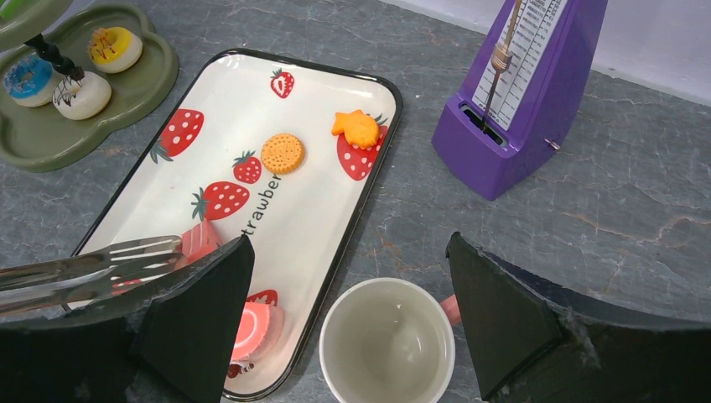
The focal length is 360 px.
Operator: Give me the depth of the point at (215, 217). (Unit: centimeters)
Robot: 38.3 cm
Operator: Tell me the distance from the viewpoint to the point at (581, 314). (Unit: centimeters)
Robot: 7.0 cm
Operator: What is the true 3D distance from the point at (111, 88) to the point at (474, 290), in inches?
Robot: 21.2 in
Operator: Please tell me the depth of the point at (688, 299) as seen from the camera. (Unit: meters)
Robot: 0.297 m
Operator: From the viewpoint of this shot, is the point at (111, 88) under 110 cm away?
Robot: yes
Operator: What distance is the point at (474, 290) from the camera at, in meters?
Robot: 0.117 m
